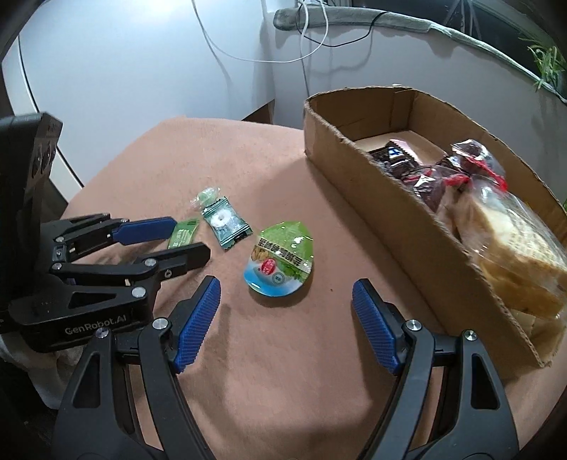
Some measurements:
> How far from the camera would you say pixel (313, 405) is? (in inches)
That's 3.4 in.
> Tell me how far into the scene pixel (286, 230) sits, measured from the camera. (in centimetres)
That's 13.7 cm.
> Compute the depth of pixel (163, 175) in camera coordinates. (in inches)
Approximately 8.9 in.
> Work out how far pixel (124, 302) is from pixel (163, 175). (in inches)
Straight line: 7.6 in.
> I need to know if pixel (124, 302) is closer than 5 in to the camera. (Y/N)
Y
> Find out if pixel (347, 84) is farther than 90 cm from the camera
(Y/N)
N
